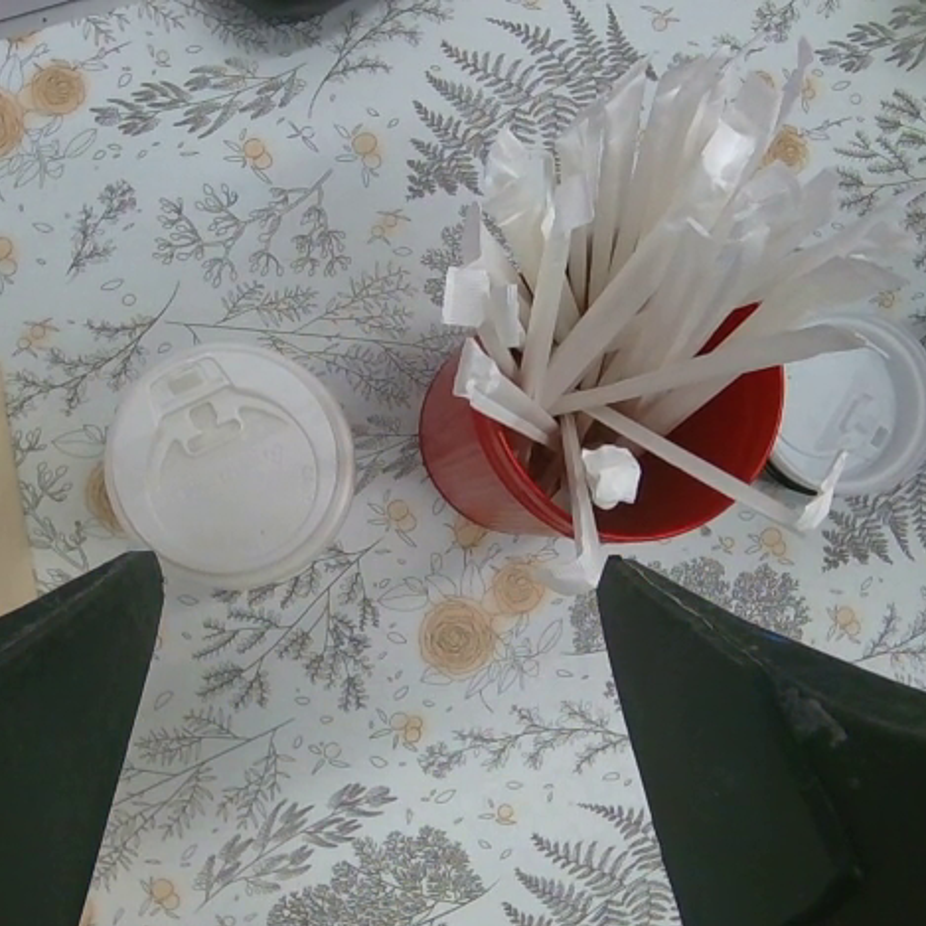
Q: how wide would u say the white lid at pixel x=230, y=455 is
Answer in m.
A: 0.087 metres
